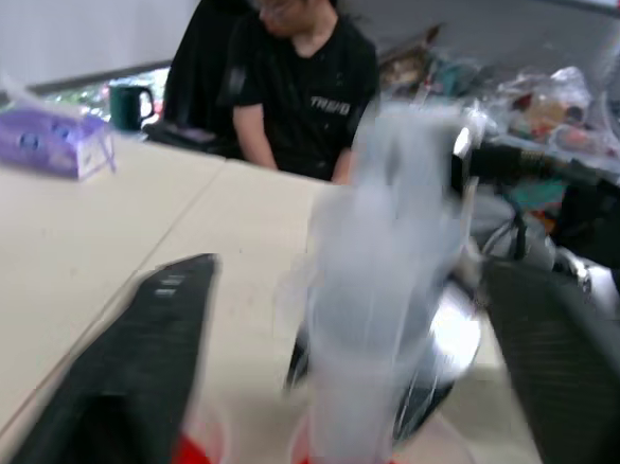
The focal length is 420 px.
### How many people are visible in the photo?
One person is visible.

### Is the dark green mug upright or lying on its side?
The dark green mug is upright.

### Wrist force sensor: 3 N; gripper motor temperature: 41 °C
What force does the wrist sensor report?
3 N

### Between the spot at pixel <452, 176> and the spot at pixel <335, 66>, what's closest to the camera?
spot at pixel <452, 176>

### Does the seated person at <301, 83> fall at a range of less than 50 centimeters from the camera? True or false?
False.

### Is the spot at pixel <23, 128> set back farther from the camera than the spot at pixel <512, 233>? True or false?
True.

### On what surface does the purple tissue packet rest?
It rests on a pale, light-coloured tabletop.

